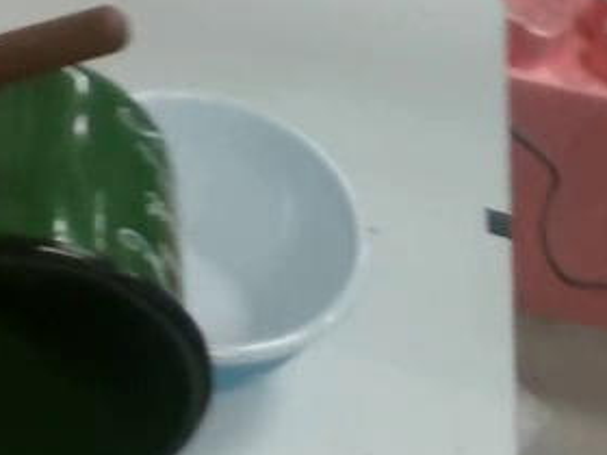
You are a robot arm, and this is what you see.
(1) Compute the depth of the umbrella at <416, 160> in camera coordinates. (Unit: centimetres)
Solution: Not found
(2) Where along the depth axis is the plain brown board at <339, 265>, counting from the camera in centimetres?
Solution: Not found
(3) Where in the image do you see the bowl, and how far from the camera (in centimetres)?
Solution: <282, 228>, 57.5 cm
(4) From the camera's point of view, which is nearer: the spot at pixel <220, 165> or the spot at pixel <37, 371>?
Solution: The spot at pixel <37, 371>
